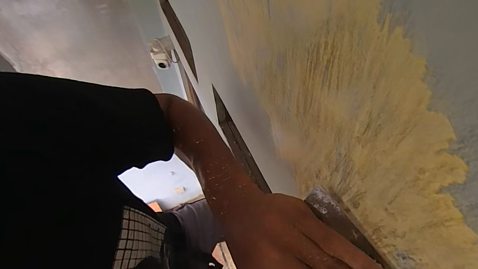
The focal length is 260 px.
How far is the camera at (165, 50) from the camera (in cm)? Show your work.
Opposite edges: (158, 37), (166, 69)
Physical size ≈ 14.0 cm
Size in pixels = √((166 - 158)² + (69 - 37)²) = 33 px
Depth = focal length · physical size / size in pixels = 260 · 14.0 / 33 = 110.3 cm
